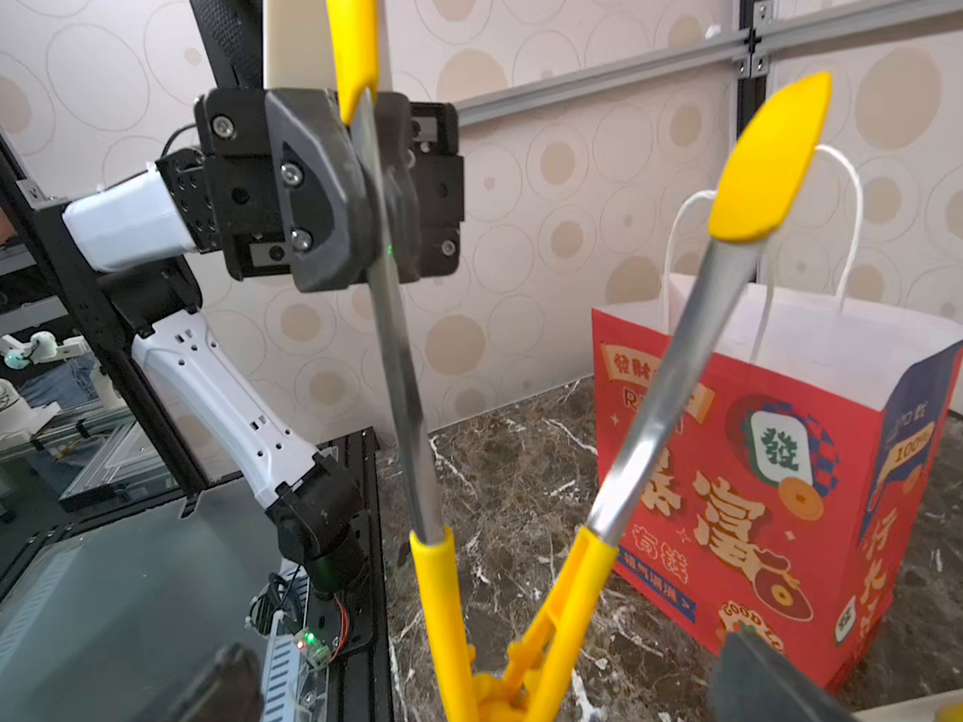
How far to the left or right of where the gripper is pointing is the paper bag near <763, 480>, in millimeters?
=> 174 millimetres right
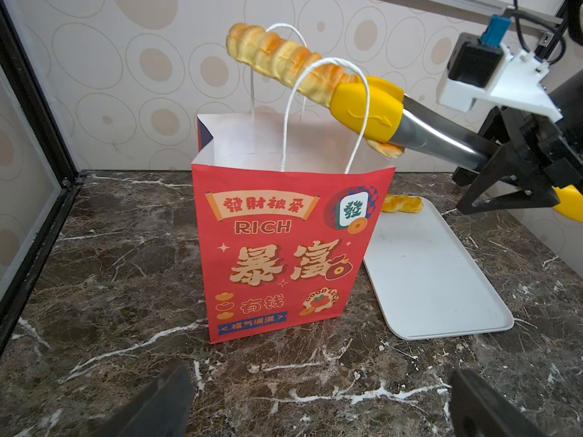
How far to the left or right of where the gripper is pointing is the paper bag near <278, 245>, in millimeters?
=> 48 millimetres left
